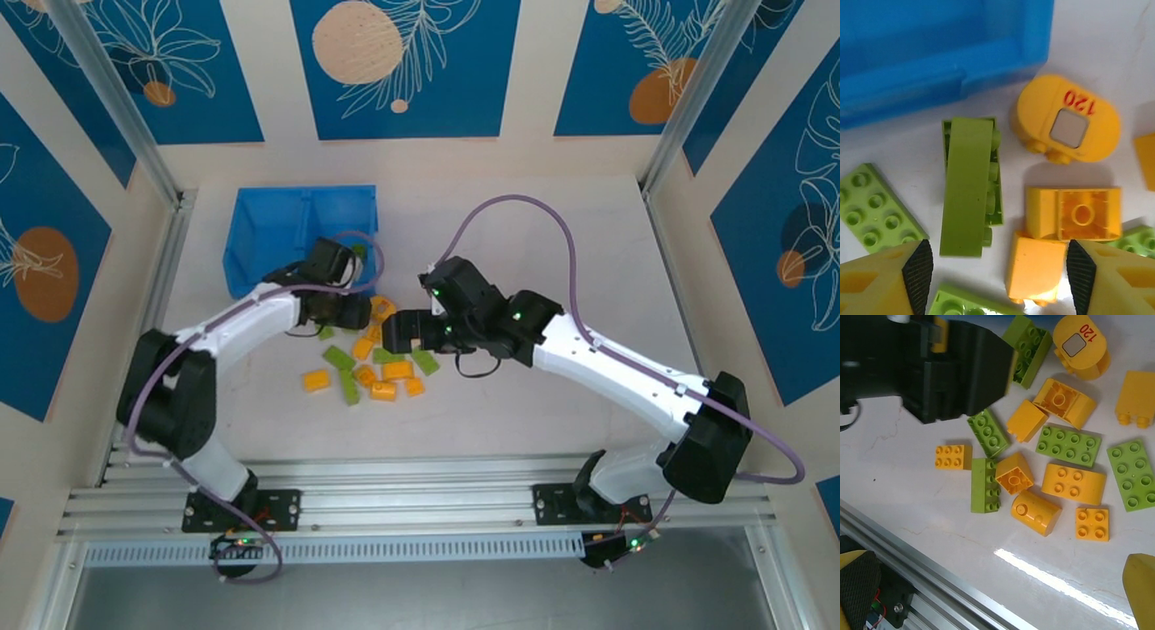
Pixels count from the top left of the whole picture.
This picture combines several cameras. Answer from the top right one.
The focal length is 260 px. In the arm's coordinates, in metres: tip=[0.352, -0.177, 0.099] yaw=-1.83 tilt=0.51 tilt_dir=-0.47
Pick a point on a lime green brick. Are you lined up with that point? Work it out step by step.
Lime green brick: at (968, 186)
Going straight down, the gripper lands at: (991, 233)
Gap right in the picture ≈ -0.011 m
Gap up in the picture ≈ 0.023 m
Picture right, in the arm's axes = (cos(yaw), sin(yaw)) = (cos(-1.83), sin(-1.83)) = (-0.256, -0.967)
Picture up, in the arm's axes = (-sin(yaw), cos(yaw)) = (0.967, -0.256)
Move = gap right × picture right + gap up × picture up = -0.011 × (-0.256, -0.967) + 0.023 × (0.967, -0.256) = (0.025, 0.005) m
Goal = tip + move = (0.352, -0.177) + (0.025, 0.005) = (0.377, -0.172) m
Distance to move = √(0.025² + 0.005²) = 0.025 m
Lined up (within 0.02 m)? 0.025 ≥ 0.02, so no
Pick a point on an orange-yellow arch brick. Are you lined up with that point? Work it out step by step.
Orange-yellow arch brick: at (1074, 213)
Going straight down, the gripper lands at: (991, 233)
Gap right in the picture ≈ 0.053 m
Gap up in the picture ≈ 0.004 m
Picture right, in the arm's axes = (cos(yaw), sin(yaw)) = (cos(-1.83), sin(-1.83)) = (-0.256, -0.967)
Picture up, in the arm's axes = (-sin(yaw), cos(yaw)) = (0.967, -0.256)
Move = gap right × picture right + gap up × picture up = 0.053 × (-0.256, -0.967) + 0.004 × (0.967, -0.256) = (-0.010, -0.052) m
Goal = tip + move = (0.352, -0.177) + (-0.010, -0.052) = (0.342, -0.229) m
Distance to move = √((-0.010)² + (-0.052)²) = 0.053 m
Lined up (within 0.02 m)? 0.053 ≥ 0.02, so no
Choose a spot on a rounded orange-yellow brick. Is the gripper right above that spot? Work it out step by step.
Rounded orange-yellow brick: at (1067, 121)
Going straight down, the gripper lands at: (991, 233)
Gap right in the picture ≈ 0.045 m
Gap up in the picture ≈ 0.057 m
Picture right, in the arm's axes = (cos(yaw), sin(yaw)) = (cos(-1.83), sin(-1.83)) = (-0.256, -0.967)
Picture up, in the arm's axes = (-sin(yaw), cos(yaw)) = (0.967, -0.256)
Move = gap right × picture right + gap up × picture up = 0.045 × (-0.256, -0.967) + 0.057 × (0.967, -0.256) = (0.044, -0.058) m
Goal = tip + move = (0.352, -0.177) + (0.044, -0.058) = (0.396, -0.235) m
Distance to move = √(0.044² + (-0.058)²) = 0.073 m
Lined up (within 0.02 m)? 0.073 ≥ 0.02, so no
